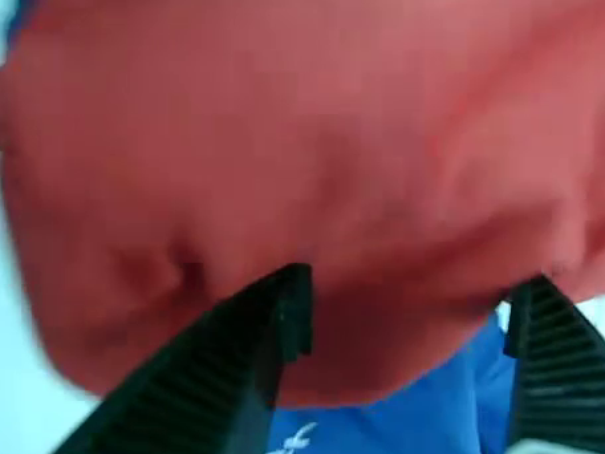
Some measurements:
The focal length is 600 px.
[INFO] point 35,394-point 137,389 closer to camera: point 137,389
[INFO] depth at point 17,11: 23.3 cm
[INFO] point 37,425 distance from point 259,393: 19.5 cm
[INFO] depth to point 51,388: 25.9 cm
